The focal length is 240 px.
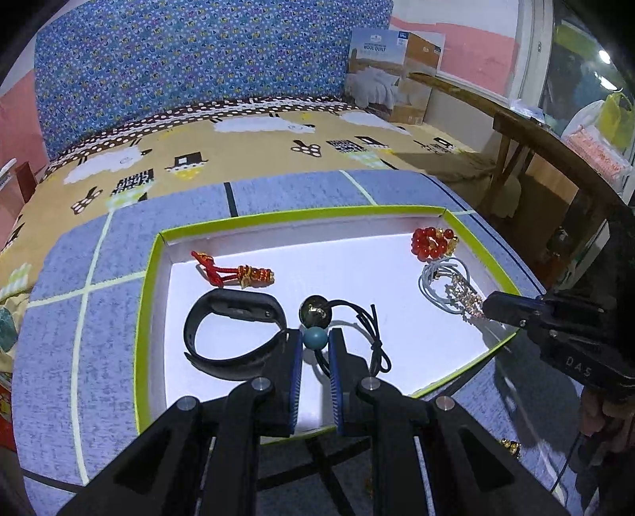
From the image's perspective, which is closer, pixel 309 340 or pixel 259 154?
pixel 309 340

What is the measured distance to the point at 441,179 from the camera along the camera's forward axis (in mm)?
545

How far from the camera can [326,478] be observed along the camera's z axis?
9.4 centimetres

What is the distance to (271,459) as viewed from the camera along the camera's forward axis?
9.9 centimetres

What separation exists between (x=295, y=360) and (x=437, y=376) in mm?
107

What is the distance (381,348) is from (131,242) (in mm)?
242

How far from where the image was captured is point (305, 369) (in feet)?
0.452

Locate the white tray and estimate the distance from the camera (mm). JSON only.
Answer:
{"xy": [397, 222], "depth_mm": 228}

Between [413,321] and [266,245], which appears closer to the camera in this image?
[413,321]

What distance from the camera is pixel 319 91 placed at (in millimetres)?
1101

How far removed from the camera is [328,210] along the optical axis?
0.199 metres

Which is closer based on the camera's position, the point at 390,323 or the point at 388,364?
the point at 388,364

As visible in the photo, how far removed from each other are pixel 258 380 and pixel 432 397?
11.6cm

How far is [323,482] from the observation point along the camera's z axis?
0.305 ft

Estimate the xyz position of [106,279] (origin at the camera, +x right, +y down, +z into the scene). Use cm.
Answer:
(-18.4, 0.6, 15.9)

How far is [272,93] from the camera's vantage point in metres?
1.008

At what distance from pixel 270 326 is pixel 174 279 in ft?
0.289

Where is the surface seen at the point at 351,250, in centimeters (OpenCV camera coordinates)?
(3.2, -2.0, 21.2)

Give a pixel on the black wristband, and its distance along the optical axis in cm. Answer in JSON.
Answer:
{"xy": [234, 333], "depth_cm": 14.8}
